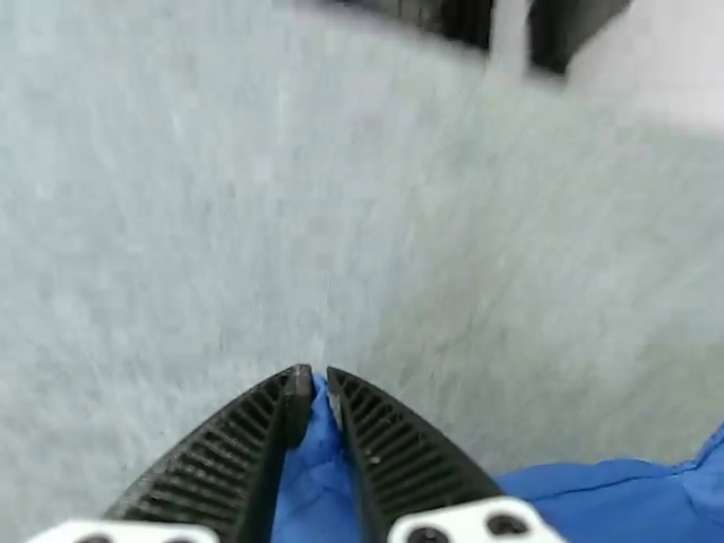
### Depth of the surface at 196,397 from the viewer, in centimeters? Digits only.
27.0

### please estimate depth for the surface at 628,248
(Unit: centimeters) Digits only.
36.3

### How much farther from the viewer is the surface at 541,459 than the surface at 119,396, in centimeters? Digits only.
5.5

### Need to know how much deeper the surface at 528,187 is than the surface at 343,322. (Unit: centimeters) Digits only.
5.1

